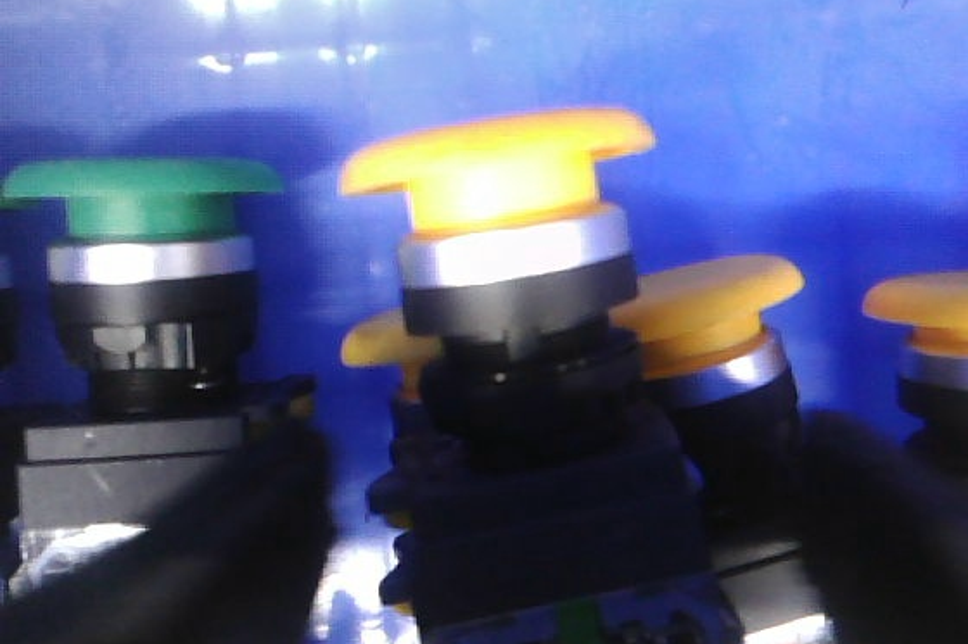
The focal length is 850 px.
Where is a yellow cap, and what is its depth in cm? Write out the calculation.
Location: (509, 170)
Edges: (490, 120), (508, 226)
Apparent size = sqrt((508 - 490)^2 + (226 - 120)^2) = 108 px
Real size ≈ 1.2 cm
Distance from the camera = focal length * real size / apparent size = 850 * 1.2 / 108 = 9.4 cm
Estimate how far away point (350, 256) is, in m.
0.154
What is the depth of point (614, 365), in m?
0.100
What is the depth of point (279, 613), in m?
0.094
